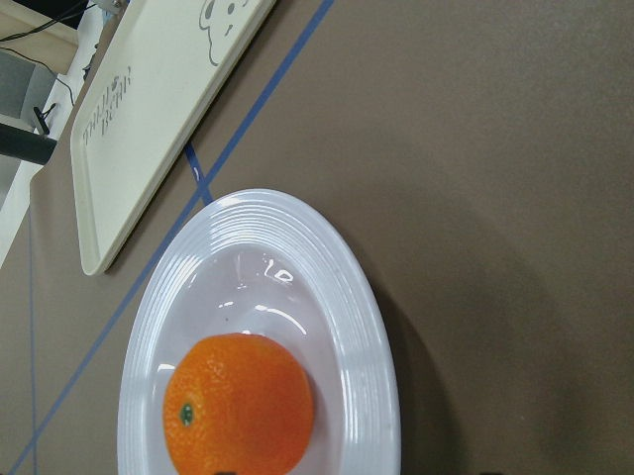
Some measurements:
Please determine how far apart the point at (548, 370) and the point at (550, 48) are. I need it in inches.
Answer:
5 in
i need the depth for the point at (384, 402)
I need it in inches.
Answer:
6 in
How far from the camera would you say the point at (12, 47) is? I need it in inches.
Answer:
44 in
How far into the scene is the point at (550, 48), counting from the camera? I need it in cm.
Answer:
18 cm
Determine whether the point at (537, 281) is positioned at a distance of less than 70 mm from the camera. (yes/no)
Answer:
No
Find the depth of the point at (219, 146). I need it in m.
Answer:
0.34 m
